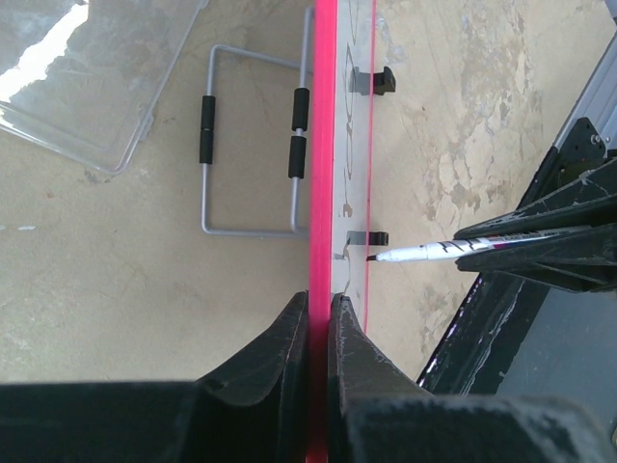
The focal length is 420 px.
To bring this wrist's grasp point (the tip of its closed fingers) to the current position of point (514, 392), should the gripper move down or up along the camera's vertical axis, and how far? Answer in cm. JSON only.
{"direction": "down", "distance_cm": 18.1}

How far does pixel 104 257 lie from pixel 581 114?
2.007 ft

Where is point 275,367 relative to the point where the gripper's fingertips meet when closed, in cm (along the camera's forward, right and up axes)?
(-6.3, -1.2, -0.2)

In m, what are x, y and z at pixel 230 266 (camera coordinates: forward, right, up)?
(0.357, -0.065, -0.030)

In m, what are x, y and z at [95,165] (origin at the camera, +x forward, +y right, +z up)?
(0.314, -0.154, 0.048)

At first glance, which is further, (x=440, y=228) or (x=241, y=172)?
(x=440, y=228)

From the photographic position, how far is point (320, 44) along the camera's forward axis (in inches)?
4.47

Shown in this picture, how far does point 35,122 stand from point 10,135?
1.7 centimetres

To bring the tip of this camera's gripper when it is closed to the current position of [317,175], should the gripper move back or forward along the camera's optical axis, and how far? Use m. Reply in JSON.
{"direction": "back", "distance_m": 0.033}

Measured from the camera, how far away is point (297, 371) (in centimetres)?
8.8

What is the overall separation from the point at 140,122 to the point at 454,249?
0.815ft

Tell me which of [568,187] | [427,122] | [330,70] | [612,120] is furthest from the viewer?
[612,120]

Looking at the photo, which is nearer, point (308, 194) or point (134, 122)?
point (134, 122)

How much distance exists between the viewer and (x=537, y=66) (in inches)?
20.09

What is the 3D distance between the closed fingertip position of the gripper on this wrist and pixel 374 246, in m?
0.272

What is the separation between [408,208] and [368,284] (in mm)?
91

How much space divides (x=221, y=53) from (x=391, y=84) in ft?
0.519

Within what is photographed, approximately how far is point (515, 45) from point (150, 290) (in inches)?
19.50

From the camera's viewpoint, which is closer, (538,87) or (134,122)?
(134,122)

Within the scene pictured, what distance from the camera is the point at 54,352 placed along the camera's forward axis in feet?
1.011

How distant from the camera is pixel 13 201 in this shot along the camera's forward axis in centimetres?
29.5

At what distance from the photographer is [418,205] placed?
0.438 m

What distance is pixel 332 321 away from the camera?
11.6 cm

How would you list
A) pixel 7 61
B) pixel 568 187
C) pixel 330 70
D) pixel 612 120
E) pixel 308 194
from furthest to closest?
pixel 612 120
pixel 308 194
pixel 7 61
pixel 568 187
pixel 330 70

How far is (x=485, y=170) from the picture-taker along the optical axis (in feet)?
1.567

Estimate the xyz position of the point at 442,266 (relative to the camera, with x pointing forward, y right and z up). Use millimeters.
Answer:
(456, 151, -40)

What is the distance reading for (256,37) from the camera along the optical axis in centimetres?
35.8
